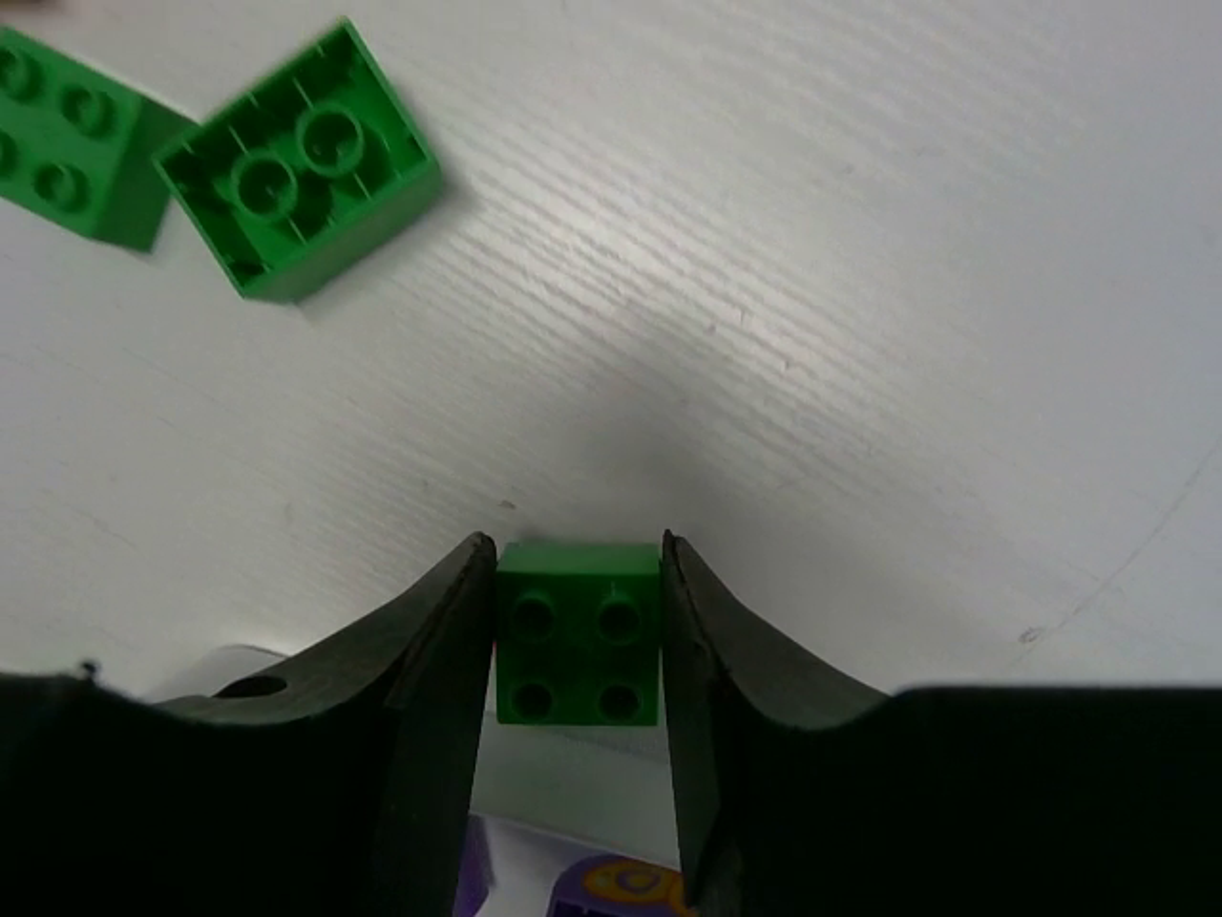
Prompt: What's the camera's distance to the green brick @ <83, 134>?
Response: 14.6 cm.

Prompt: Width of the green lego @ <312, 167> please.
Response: 4.6 cm.

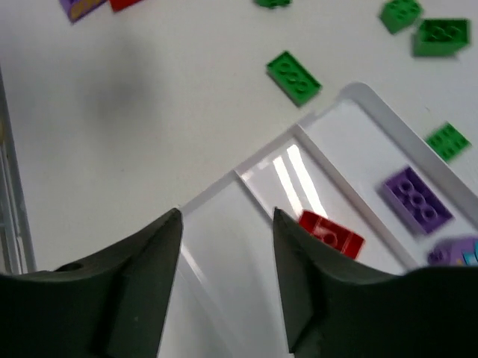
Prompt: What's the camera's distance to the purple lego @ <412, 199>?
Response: 28.6 cm.

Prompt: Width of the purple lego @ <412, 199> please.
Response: 3.7 cm.

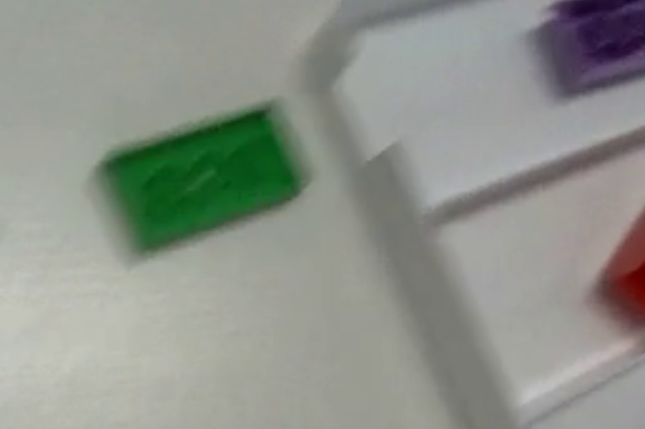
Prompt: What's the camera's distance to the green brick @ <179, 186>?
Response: 32.4 cm.

